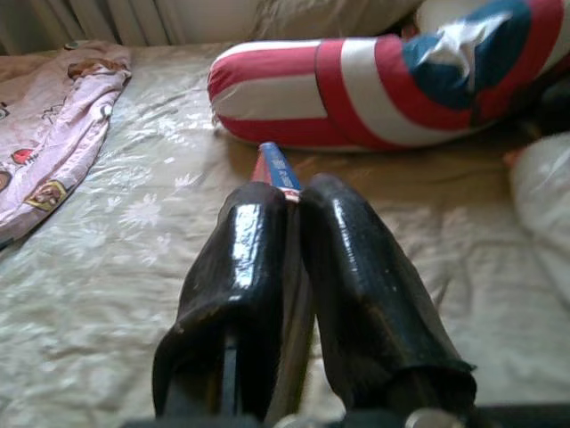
<question>Give me the depth of the point at column 458, row 228. (Unit: centimeters) Roughly is fine.</question>
<answer>about 58 cm</answer>
<question>If I'm looking through this camera, how far away is the point at column 50, row 349, in centimeters? Roughly is fine.</question>
<answer>about 48 cm</answer>
<question>What distance is the point at column 547, row 249 from the camera at, in centimeters? Roughly is fine.</question>
<answer>about 49 cm</answer>
<question>Tell which is farther away: the point at column 142, row 310 or the point at column 74, row 146.</question>
<answer>the point at column 74, row 146</answer>
<question>Pick the nearer of the point at column 390, row 113 and the point at column 26, row 370.</question>
<answer>the point at column 26, row 370</answer>
<question>Next, the distance between the point at column 547, row 249 and the point at column 50, row 349. (Unit: centimeters) Roughly is fine.</question>
<answer>about 69 cm</answer>
<question>how far is the point at column 458, row 228 from the point at column 26, row 370 in real life
(Unit: centimeters) Roughly is fine.</question>
<answer>about 65 cm</answer>
